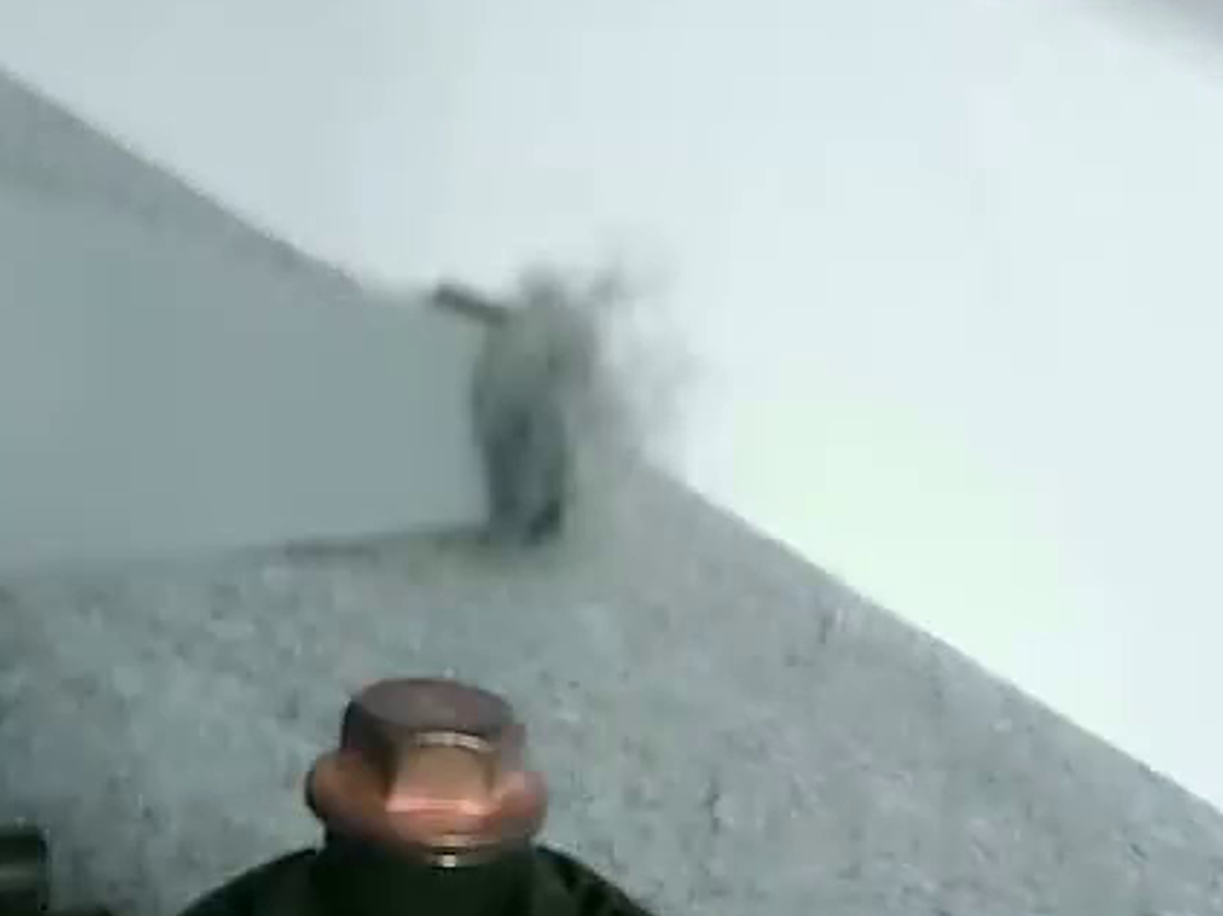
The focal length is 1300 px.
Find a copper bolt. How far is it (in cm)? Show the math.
Position in the image: (427, 769)
Edges: (341, 746), (543, 787)
Span in pixels = √((543 - 341)² + (787 - 746)²) = 206 px
Real span ≈ 1.8 cm
Depth = focal length × real span / span in pixels = 1300 × 1.8 / 206 = 11.4 cm
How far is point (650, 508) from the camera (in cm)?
47.5
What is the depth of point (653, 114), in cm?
45.9
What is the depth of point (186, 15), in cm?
54.6
